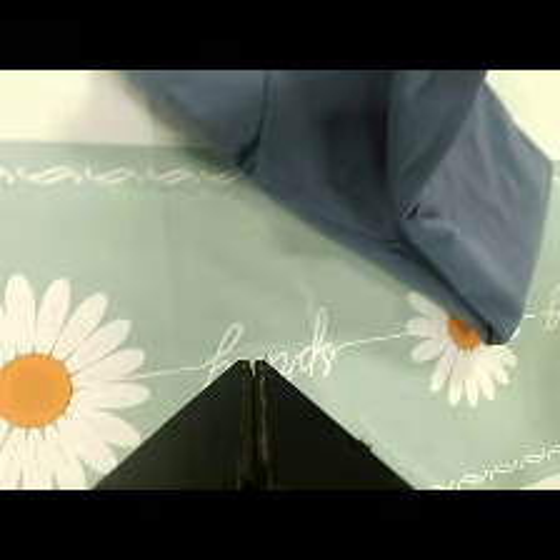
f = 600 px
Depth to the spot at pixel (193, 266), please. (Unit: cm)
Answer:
35.4 centimetres
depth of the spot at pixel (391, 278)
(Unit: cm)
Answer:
42.5 centimetres
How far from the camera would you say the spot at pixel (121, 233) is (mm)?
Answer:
335 millimetres
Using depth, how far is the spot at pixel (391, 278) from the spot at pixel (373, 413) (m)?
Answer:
0.095 metres
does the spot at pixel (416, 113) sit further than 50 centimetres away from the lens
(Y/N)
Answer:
N
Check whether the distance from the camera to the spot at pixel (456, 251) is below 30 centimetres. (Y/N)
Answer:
N
